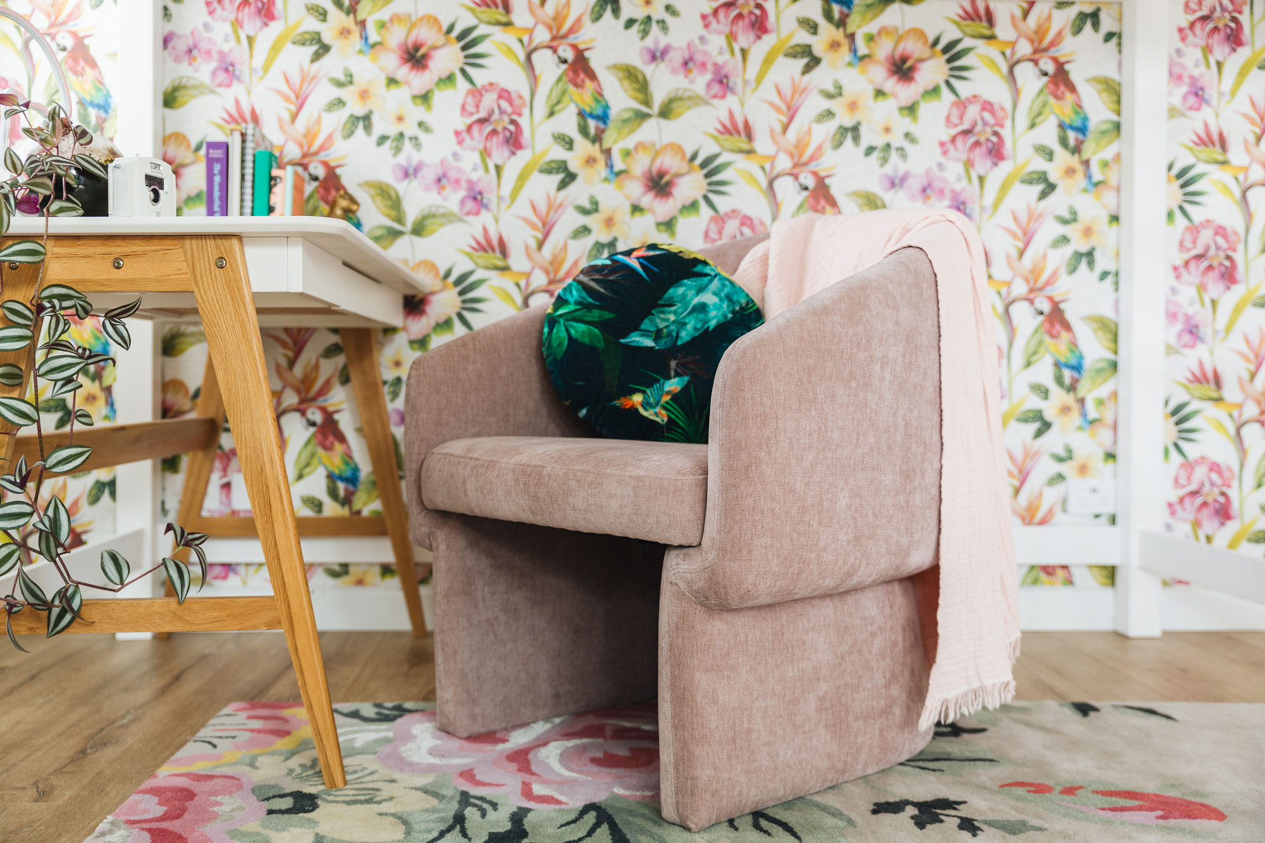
When you look at this photo, can you tell me which of the two, the book at (248, 170) or the wooden desk leg at (263, 465), is positioned farther away from the camera that took it?
The book.

Does the wooden desk leg at (263, 465) measure less than 0.08ft from side to side? Reply YES or NO.
NO.

Would you mind estimating how wide the round throw pillow is?
About 1.0ft.

I want to know how far the pink throw blanket is from the camera.
About 4.5ft.

Measure the straight-line distance from the wooden desk leg at (263, 465) to the chair seat cushion at (573, 485).
About 1.3ft.

Of the round throw pillow and the chair seat cushion at (573, 485), which sits deeper in the scene?
The round throw pillow.

